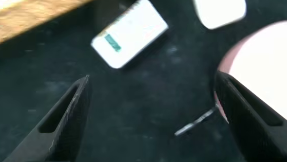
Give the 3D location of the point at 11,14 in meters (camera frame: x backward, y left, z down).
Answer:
(-0.161, 0.131, -0.066)

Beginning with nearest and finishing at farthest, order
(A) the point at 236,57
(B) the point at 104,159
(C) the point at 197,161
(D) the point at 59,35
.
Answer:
1. (A) the point at 236,57
2. (D) the point at 59,35
3. (B) the point at 104,159
4. (C) the point at 197,161

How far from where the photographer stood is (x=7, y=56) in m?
0.208

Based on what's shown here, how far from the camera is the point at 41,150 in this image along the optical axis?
0.064 m

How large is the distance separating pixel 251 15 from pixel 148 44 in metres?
0.163

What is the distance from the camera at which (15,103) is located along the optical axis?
21.3 cm

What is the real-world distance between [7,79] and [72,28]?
0.353ft

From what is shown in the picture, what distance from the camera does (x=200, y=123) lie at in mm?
254

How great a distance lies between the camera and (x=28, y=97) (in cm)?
21.5

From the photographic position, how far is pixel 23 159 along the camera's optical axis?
0.198 feet

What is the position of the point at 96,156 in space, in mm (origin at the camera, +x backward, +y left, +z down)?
(-234, 67, 108)

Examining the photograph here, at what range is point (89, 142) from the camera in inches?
9.08

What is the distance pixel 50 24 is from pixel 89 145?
6.81 inches

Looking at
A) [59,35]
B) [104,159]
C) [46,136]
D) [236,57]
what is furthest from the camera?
[104,159]

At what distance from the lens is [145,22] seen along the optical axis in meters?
0.191

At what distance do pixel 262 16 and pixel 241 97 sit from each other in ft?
0.762

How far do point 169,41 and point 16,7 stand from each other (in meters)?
0.177

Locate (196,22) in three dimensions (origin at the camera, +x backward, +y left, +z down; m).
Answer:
(-0.240, -0.075, -0.083)

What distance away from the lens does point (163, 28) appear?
19.5 centimetres

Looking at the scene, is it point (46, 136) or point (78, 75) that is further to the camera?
point (78, 75)

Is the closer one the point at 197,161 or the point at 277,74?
the point at 277,74

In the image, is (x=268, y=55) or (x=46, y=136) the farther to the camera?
(x=268, y=55)

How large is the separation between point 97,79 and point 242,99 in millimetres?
180
